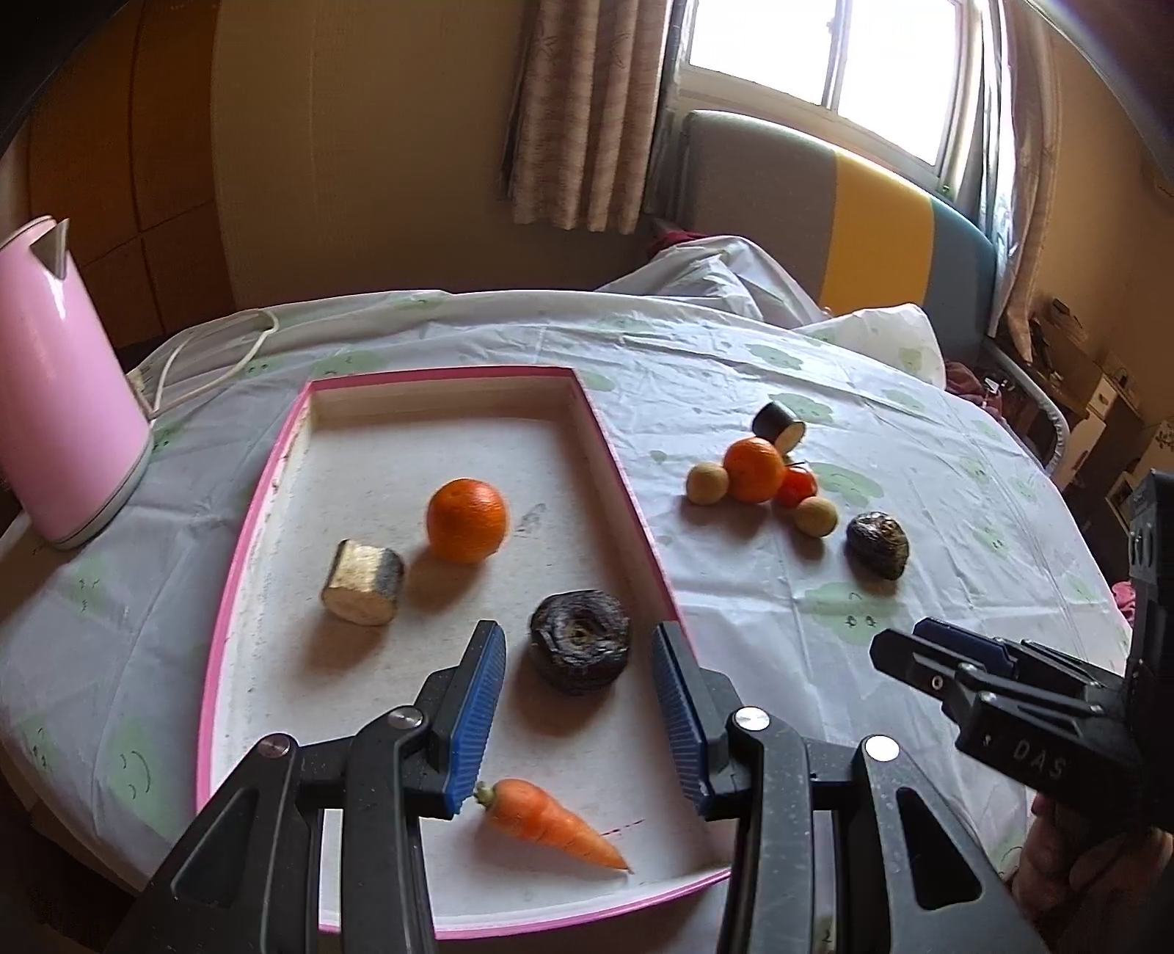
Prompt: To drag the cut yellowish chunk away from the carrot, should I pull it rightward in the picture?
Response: No.

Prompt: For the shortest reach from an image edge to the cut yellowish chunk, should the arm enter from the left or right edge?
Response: Left.

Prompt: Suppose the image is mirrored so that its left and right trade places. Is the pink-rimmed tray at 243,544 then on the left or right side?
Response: Right.

